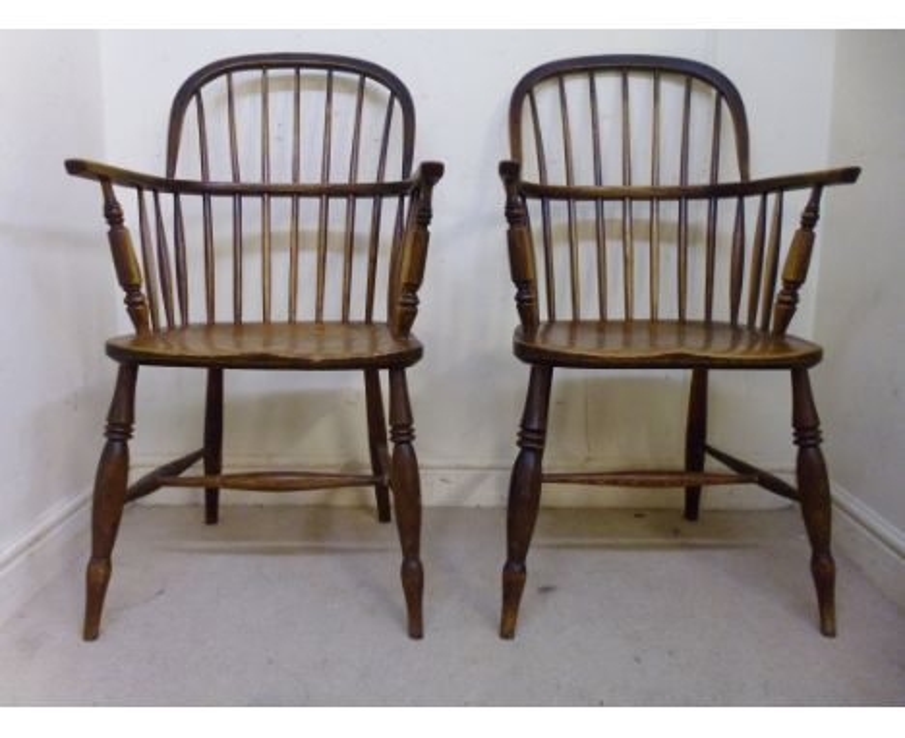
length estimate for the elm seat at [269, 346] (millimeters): 478
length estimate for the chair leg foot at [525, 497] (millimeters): 421
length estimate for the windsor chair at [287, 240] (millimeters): 1174
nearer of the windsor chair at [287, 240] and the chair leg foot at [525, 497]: chair leg foot
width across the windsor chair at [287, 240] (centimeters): 58.1
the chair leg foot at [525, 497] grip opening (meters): 0.045
